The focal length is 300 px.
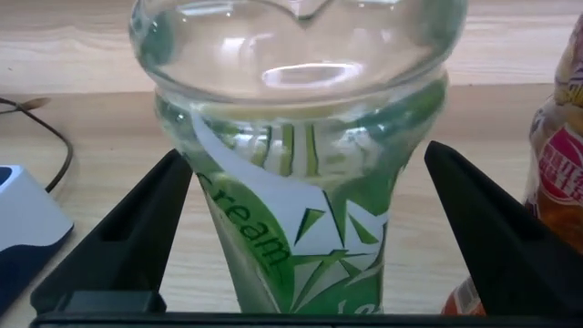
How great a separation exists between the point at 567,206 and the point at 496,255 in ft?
0.081

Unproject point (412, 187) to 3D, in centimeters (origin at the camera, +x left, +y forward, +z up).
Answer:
(-10.5, 25.9, -2.1)

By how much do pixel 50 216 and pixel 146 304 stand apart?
22.9 cm

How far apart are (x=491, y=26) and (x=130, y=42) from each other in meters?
0.473

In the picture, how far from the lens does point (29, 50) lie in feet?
1.541

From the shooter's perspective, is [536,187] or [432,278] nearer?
[536,187]

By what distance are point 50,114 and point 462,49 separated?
1.890 ft

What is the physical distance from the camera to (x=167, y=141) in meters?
0.355

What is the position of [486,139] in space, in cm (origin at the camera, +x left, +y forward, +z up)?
(-19.7, 30.0, 2.4)

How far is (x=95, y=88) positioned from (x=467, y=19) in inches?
21.69

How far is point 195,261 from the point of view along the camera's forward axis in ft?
0.713

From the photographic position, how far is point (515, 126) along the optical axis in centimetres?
31.2

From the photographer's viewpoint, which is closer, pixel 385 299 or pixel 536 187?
pixel 536 187

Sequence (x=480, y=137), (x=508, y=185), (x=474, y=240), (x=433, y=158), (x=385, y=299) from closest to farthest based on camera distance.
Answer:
(x=474, y=240) → (x=433, y=158) → (x=385, y=299) → (x=508, y=185) → (x=480, y=137)

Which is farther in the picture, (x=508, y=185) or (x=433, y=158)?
(x=508, y=185)

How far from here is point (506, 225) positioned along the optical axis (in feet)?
0.261

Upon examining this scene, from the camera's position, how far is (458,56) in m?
0.367

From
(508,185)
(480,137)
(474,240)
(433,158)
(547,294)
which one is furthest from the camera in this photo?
(480,137)

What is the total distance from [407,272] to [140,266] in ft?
0.575

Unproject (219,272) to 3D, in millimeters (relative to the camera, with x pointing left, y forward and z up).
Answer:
(49, 209, -76)

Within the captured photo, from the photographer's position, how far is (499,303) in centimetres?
8.0

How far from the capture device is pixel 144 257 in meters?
0.081

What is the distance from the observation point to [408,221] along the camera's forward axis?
232 mm
